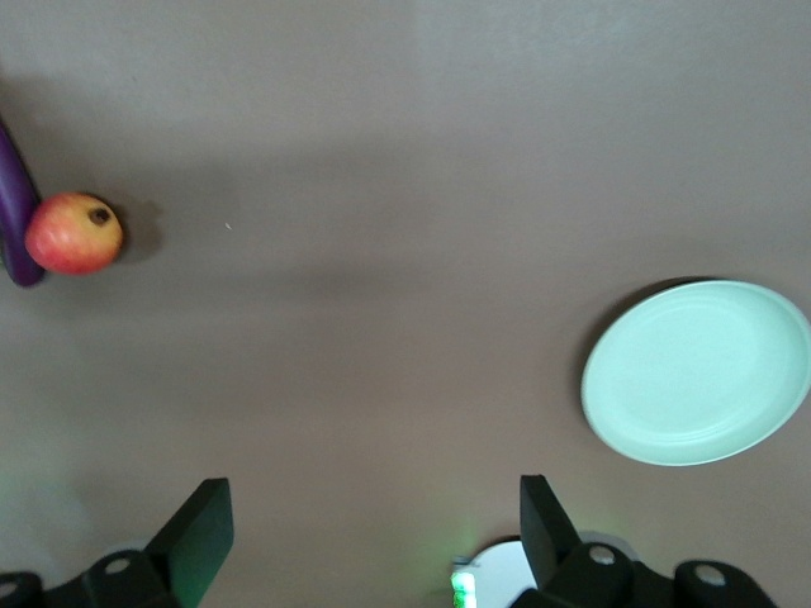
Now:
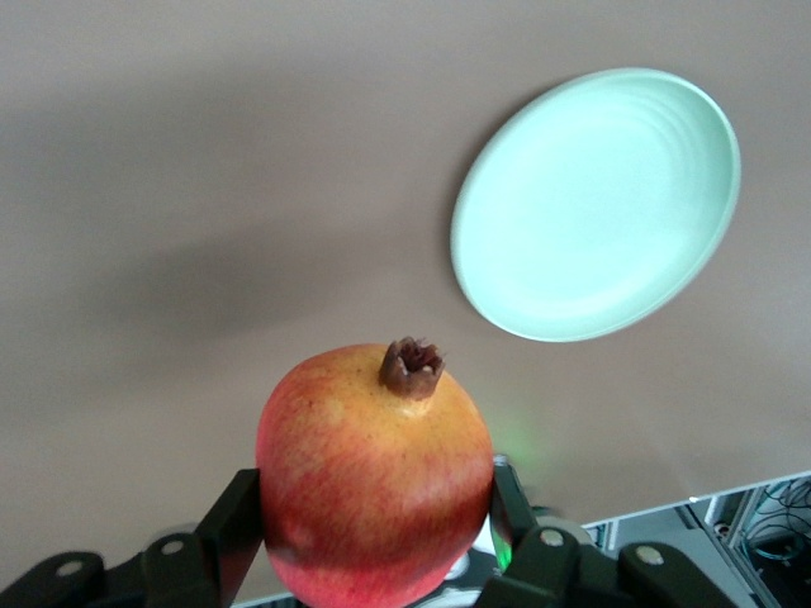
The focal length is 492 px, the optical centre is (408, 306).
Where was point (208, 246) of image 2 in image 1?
[414, 349]
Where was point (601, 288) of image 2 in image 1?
[694, 427]
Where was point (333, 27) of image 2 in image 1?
[533, 232]
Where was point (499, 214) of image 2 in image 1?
[622, 360]
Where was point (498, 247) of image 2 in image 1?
[617, 383]
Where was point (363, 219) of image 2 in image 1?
[522, 348]
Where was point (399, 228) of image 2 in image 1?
[546, 358]
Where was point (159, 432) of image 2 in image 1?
[332, 473]
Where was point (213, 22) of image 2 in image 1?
[462, 222]
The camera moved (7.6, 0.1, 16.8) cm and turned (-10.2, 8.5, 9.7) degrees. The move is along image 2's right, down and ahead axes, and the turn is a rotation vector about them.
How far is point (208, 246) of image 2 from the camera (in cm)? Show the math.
In image 1: (414, 349)
Lens distortion: small
Corrected for the turn = (414, 349) rotated by (10.2, -8.5, -9.7) degrees = (341, 266)
Disparity in x = 341 - 208 = 133 px
Pixels from centre = 341 - 408 = -67 px
Depth = (focal length · move right - pixels from centre · move ahead) / disparity = (492 · 7.6 - (-67) · 16.8) / 133 = (3739.2 - (-1125.6)) / 133 = 4864.8 / 133 = 36.6 cm
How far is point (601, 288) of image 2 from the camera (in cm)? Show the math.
In image 1: (694, 427)
Lens distortion: small
Corrected for the turn = (694, 427) rotated by (10.2, -8.5, -9.7) degrees = (607, 293)
Disparity in x = 607 - 601 = 6 px, too small to triangulate
Depth ≈ 43.0 cm
